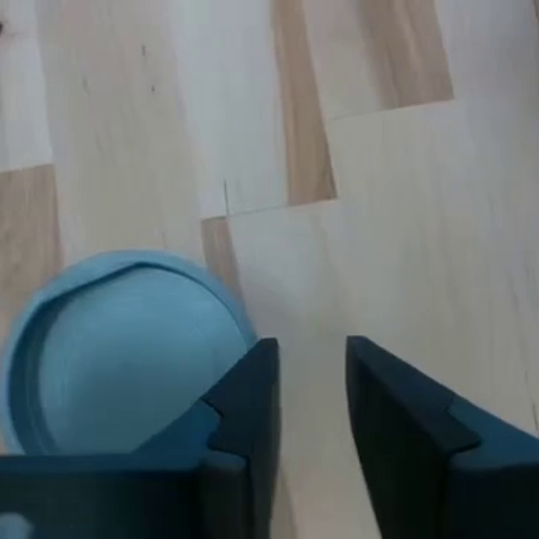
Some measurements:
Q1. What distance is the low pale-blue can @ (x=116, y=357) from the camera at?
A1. Close to 4.7 inches.

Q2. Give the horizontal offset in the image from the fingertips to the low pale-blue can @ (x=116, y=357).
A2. That's 1.9 inches left.

